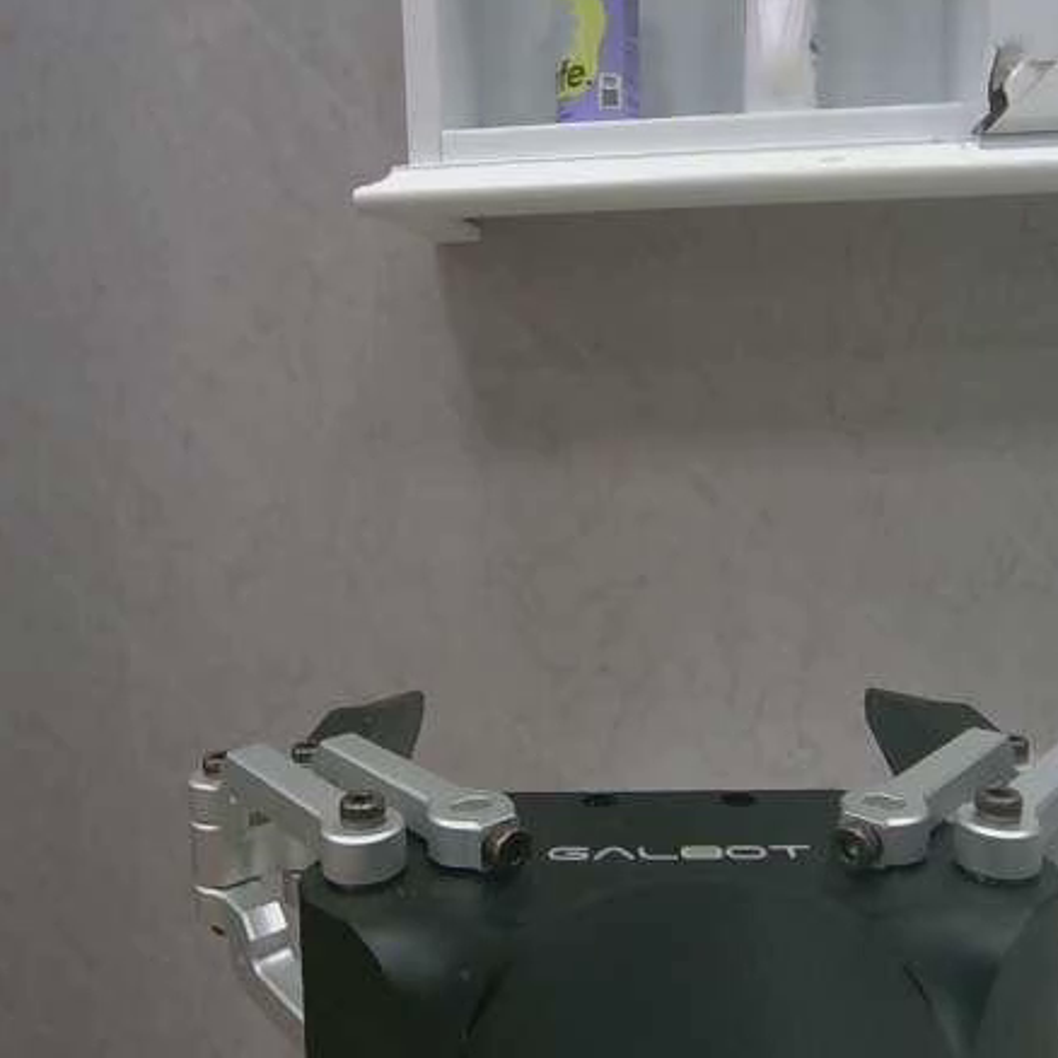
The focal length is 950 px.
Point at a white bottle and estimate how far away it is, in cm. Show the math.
Location: (795, 61)
Edges: (748, 4), (815, 5)
Apparent size = sqrt((815 - 748)^2 + (5 - 4)^2) = 67 px
True size: about 3.3 cm
Depth = focal length * true size / apparent size = 950 * 3.3 / 67 = 46.8 cm
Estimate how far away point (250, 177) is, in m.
0.59
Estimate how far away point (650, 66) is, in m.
0.56
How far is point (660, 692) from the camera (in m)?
0.59
